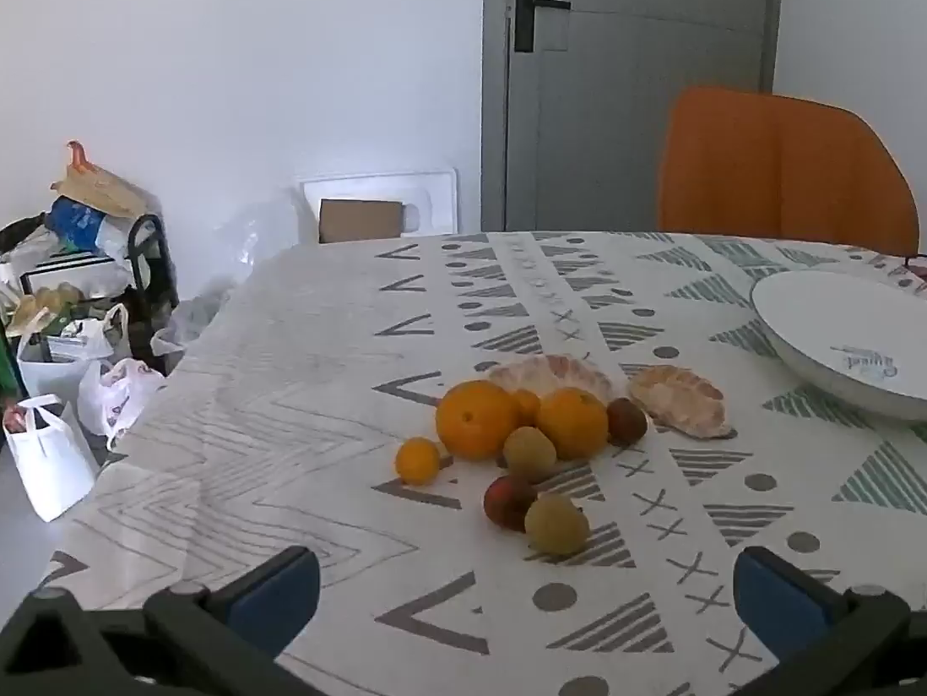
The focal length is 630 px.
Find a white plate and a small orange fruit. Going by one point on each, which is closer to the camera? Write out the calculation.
White plate: at (871, 344), depth ≈ 45.3 cm
Small orange fruit: at (477, 415), depth ≈ 31.5 cm
Comparison: 31.5 < 45.3
Closer to the camera: small orange fruit
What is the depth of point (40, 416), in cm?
111.6
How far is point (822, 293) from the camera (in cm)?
47.9
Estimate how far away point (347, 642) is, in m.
0.23
